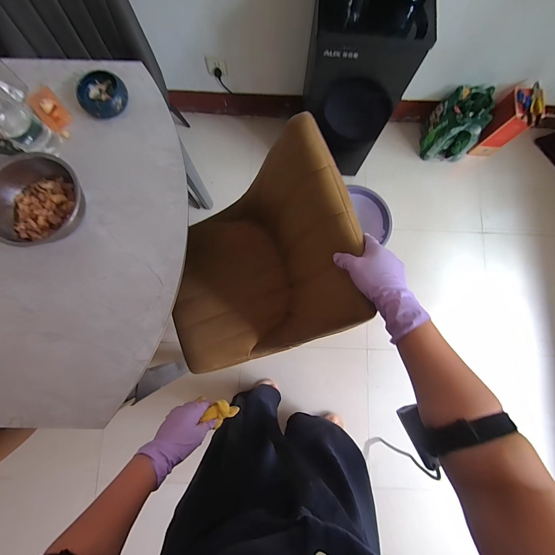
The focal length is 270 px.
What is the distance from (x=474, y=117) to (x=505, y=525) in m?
1.496

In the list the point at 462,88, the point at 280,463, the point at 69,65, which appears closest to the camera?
the point at 280,463

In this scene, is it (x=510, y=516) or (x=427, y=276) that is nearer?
(x=510, y=516)

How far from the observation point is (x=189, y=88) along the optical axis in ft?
4.016

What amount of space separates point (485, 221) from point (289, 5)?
1319mm

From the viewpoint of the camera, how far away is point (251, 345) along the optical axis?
0.820 metres

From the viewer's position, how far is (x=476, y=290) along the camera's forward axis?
1535 millimetres

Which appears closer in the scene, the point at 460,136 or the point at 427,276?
the point at 460,136

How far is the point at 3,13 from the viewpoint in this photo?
0.820m

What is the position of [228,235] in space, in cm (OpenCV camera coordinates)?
(-16.5, -14.1, 90.9)

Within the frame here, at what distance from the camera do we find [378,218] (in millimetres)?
1270

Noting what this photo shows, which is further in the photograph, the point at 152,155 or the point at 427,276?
the point at 427,276

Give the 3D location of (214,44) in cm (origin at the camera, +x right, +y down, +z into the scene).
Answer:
(-26.1, -96.3, 111.9)

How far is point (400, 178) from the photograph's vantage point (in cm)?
159.2

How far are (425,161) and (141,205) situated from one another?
1464 millimetres

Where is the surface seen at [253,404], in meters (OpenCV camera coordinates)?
(-0.066, 0.342, 0.731)

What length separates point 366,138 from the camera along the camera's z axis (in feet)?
4.847

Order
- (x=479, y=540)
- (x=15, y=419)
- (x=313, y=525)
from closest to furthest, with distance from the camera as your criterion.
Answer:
(x=313, y=525), (x=479, y=540), (x=15, y=419)

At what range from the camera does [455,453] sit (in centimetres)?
28.3

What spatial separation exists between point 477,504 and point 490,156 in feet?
5.365

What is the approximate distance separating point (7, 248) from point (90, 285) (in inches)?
7.38

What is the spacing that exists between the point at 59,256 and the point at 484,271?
179.0 cm

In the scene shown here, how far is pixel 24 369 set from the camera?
0.538 m
